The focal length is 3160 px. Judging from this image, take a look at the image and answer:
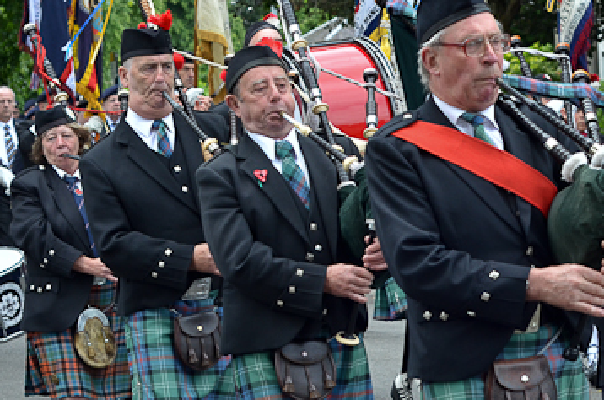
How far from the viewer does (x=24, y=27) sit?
1837 centimetres

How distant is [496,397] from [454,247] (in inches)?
15.0

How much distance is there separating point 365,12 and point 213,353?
27.6 ft

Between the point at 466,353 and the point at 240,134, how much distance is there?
8.81ft

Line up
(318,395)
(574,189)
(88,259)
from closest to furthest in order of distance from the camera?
(574,189) < (318,395) < (88,259)

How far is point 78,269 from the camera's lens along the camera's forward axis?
1335cm

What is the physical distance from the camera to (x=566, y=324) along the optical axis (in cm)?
789

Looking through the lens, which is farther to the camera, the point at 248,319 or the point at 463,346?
the point at 248,319

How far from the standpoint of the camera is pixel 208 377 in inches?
447

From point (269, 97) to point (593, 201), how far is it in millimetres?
2823

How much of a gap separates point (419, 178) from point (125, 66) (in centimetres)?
403

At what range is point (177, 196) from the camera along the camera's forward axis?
11.3 m

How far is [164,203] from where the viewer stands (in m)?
11.3

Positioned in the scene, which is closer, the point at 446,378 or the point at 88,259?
the point at 446,378

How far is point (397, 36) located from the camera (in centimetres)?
1049

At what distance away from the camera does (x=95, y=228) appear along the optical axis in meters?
11.3

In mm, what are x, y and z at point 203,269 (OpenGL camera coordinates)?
(-343, -241, -11019)

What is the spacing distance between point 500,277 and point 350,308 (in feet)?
8.17

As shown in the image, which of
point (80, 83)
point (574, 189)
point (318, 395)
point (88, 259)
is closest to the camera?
point (574, 189)

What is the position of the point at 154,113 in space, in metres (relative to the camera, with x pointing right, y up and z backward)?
(-0.54, 0.31, -11.58)

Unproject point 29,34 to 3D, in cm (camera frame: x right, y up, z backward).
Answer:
(-158, 96, -1841)

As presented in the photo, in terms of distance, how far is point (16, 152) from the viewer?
76.8 ft

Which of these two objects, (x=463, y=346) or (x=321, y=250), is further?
(x=321, y=250)
